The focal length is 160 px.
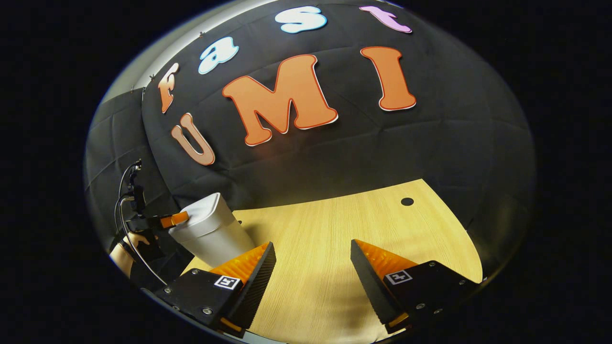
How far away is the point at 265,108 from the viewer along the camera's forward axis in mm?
473

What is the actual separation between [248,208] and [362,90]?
0.785m

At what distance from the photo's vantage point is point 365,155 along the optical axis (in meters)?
0.546

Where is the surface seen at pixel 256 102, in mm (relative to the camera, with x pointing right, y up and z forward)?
(-176, 292, 462)

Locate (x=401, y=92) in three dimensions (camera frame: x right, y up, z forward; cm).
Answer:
(33.8, 33.9, 39.4)

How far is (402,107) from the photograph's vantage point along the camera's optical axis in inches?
16.73

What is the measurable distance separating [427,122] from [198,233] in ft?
2.914

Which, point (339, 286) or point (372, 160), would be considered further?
point (372, 160)

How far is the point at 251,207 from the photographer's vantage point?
745mm

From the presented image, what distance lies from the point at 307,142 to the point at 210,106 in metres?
0.446

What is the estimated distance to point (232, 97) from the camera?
1.480 ft

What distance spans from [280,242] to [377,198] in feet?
1.407

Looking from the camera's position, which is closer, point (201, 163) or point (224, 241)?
point (224, 241)

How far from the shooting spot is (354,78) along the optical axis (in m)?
0.396

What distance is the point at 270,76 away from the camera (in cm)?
40.9

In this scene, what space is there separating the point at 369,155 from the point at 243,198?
0.618 meters

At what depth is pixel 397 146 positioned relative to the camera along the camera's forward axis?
0.509 m

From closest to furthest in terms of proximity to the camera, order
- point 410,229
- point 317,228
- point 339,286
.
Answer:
1. point 339,286
2. point 410,229
3. point 317,228

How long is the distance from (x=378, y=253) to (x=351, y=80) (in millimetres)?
535

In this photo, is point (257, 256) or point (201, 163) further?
point (201, 163)

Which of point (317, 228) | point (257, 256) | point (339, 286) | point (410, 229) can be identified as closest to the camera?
point (257, 256)

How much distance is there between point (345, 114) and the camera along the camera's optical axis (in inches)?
18.52

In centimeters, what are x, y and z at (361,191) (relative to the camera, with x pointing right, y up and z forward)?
(23.5, -7.3, 63.5)
